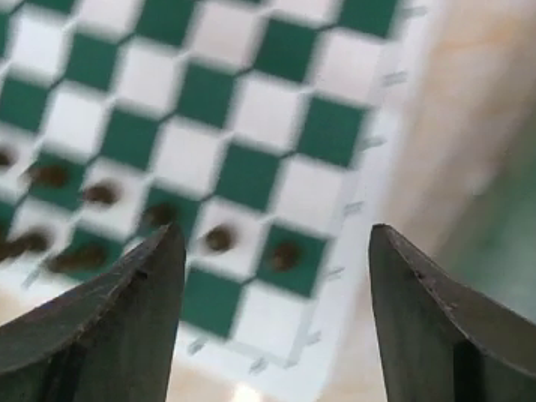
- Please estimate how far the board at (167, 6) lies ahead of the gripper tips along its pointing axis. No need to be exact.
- Still 207 mm.
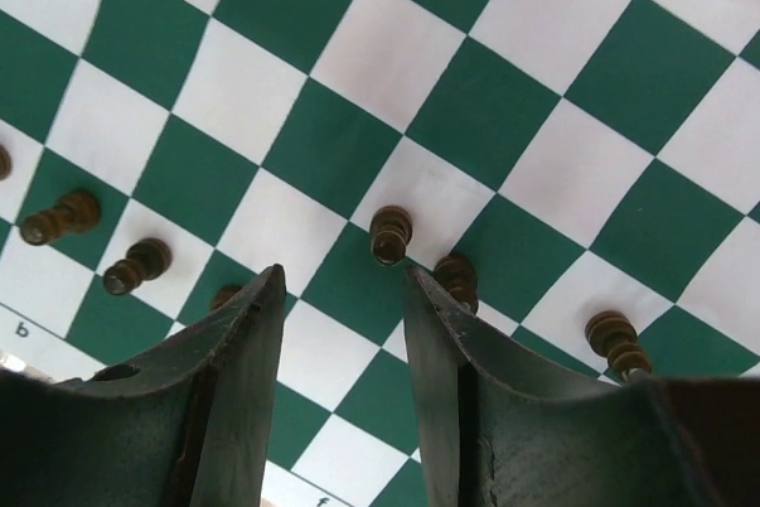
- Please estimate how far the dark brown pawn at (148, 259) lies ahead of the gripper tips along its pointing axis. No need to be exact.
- Still 21 mm.
